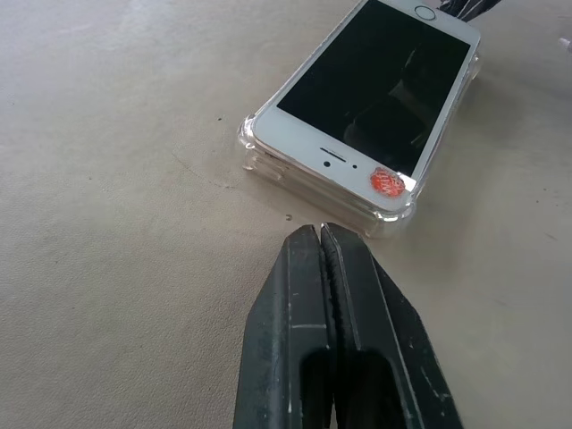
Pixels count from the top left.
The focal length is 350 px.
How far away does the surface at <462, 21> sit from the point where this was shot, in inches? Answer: 6.4 in
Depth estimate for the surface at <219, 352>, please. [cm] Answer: 8.5 cm
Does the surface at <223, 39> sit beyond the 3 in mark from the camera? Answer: yes
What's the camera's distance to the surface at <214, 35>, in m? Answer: 0.157 m
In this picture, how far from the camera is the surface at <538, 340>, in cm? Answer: 9.8 cm
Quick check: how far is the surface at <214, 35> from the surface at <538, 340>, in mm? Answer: 167 mm
